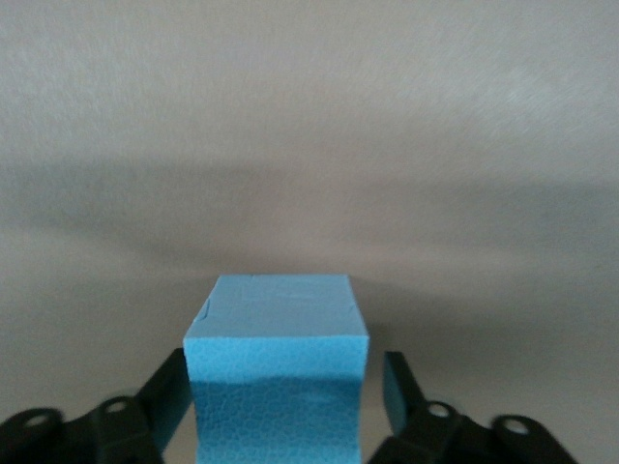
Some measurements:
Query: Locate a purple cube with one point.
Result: I don't see a purple cube.
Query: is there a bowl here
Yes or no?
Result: No.
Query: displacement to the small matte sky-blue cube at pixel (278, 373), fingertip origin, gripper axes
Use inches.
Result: Left: 0.0 inches; up: 0.8 inches; back: 1.6 inches.
